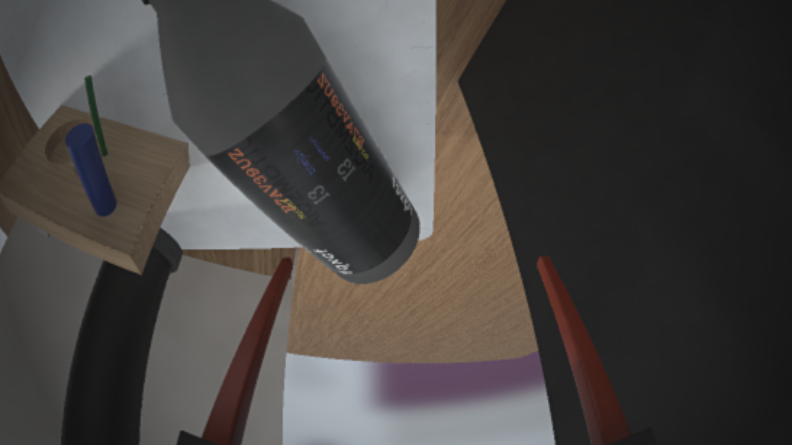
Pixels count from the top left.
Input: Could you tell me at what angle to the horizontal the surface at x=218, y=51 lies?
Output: 41 deg
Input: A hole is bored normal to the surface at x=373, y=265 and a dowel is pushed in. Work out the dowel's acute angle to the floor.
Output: 73 deg
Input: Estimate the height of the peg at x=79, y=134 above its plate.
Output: 5.3 cm
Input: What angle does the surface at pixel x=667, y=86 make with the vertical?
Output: 0 deg
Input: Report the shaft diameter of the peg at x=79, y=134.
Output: 1.6 cm
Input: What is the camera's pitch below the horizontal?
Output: 36 deg
